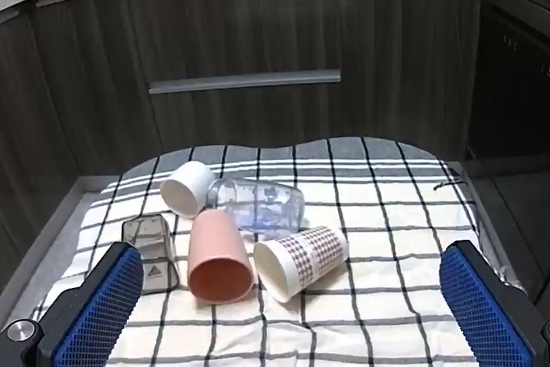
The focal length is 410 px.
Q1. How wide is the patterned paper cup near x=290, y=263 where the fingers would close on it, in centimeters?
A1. My estimate is 5.8 cm.

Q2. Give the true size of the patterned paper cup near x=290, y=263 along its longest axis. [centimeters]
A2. My estimate is 10.6 cm.

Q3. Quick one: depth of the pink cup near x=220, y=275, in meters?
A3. I'd estimate 0.443 m.

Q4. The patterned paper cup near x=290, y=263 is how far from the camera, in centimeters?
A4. Approximately 41.2 cm.

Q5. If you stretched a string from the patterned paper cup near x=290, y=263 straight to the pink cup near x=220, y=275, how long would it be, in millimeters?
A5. Close to 90 mm.

